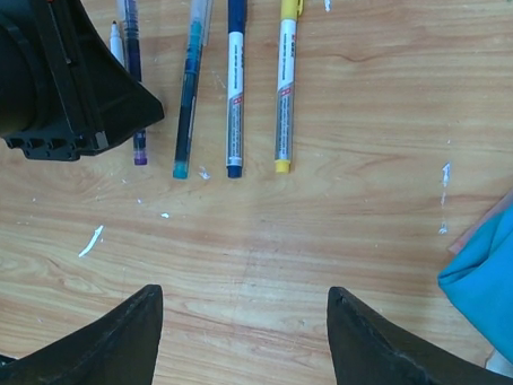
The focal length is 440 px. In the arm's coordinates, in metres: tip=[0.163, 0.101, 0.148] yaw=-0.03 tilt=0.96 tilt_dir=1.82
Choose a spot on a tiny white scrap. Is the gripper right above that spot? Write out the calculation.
Tiny white scrap: pixel (92, 242)
Where the gripper would land: (318, 278)
Offset right in the image ≈ -0.183 m
Offset up in the image ≈ 0.026 m
Image right, in the arm's axes = (cos(yaw), sin(yaw)) = (cos(-0.03), sin(-0.03)) = (1.000, -0.030)
Image up, in the arm's axes = (-sin(yaw), cos(yaw)) = (0.030, 1.000)
Move = offset right × image right + offset up × image up = -0.183 × (1.000, -0.030) + 0.026 × (0.030, 1.000) = (-0.182, 0.031) m
Goal = tip + move = (0.163, 0.101) + (-0.182, 0.031) = (-0.019, 0.132) m
Length of the move = √((-0.182)² + 0.031²) = 0.185 m
Lined up (within 0.02 m)? 0.185 ≥ 0.02, so no
